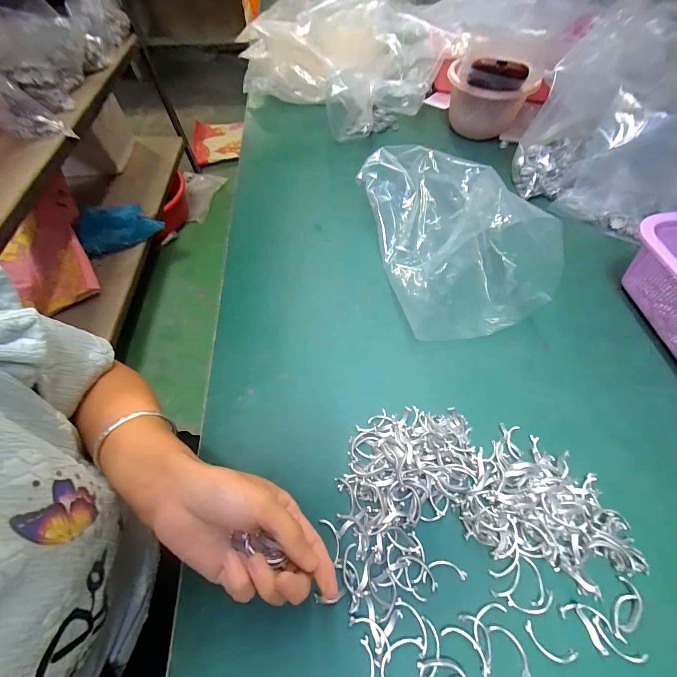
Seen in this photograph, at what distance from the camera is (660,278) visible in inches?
14.23

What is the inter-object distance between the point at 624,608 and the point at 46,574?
39.8 cm

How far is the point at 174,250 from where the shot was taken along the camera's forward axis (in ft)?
4.28

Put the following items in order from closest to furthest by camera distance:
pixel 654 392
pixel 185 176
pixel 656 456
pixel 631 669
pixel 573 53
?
1. pixel 631 669
2. pixel 656 456
3. pixel 654 392
4. pixel 573 53
5. pixel 185 176

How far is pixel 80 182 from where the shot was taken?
1330 mm

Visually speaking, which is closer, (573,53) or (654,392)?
(654,392)

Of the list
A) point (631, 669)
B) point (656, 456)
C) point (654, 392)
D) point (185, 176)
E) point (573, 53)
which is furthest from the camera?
point (185, 176)

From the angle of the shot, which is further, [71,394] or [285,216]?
[285,216]

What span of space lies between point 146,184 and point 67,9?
21.59 inches

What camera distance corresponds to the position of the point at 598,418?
1.033 ft

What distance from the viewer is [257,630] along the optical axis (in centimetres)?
23.4

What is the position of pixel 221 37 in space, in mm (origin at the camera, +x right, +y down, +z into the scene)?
(-493, -1273, 1308)

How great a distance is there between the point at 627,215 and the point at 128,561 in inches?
28.59

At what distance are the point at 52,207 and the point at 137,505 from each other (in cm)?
136.1

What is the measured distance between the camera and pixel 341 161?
0.51 meters

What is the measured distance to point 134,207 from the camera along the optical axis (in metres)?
1.09

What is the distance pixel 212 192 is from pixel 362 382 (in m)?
1.56

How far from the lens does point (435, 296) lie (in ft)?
1.28

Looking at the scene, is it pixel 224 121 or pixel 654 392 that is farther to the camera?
pixel 224 121

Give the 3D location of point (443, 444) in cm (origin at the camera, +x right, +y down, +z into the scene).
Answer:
(9.8, 9.8, 28.9)

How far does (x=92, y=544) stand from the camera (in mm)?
210

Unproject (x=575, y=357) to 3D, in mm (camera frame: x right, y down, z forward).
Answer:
(263, 21, 343)

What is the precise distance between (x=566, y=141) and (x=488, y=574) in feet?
1.92
